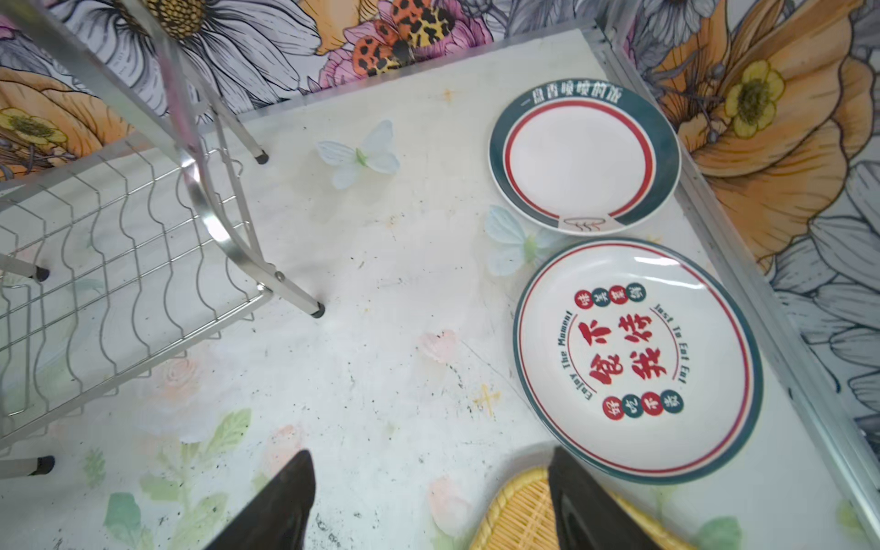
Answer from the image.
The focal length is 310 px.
Who's farther from the camera here, the yellow woven plate at <519, 514> or the teal-rimmed plate at <585, 156>?
[A] the yellow woven plate
[B] the teal-rimmed plate
B

So how far away from us is the red-lettered plate at <638, 356> in this picture?
[A] 0.617m
[B] 0.292m
B

Please work out how wide the teal-rimmed plate at <585, 156> is.
[A] 0.136m
[B] 0.205m
B

